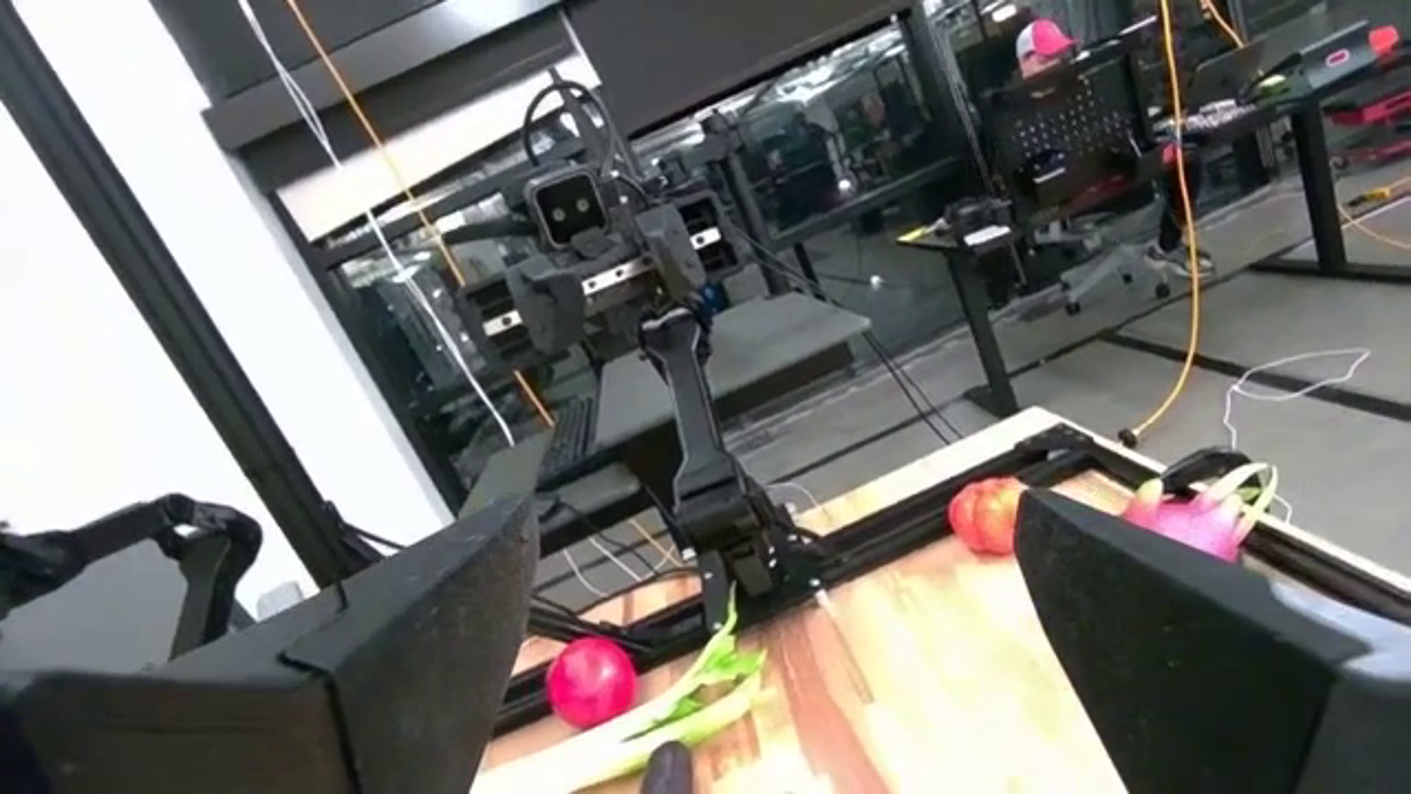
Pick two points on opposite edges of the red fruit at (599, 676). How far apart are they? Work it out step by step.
Physical size ≈ 8.0 cm
Edges: (549, 697), (631, 664)
Size in pixels = √((631 - 549)² + (697 - 664)²) = 88 px
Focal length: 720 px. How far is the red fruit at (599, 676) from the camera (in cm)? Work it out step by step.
Distance from the camera = focal length · physical size / size in pixels = 720 · 8.0 / 88 = 65.5 cm
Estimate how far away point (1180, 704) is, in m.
0.074
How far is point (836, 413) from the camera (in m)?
3.557
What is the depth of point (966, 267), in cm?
258.8
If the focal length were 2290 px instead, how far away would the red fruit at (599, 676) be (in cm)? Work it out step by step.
Distance from the camera = focal length · physical size / size in pixels = 2290 · 8.0 / 88 = 208.2 cm
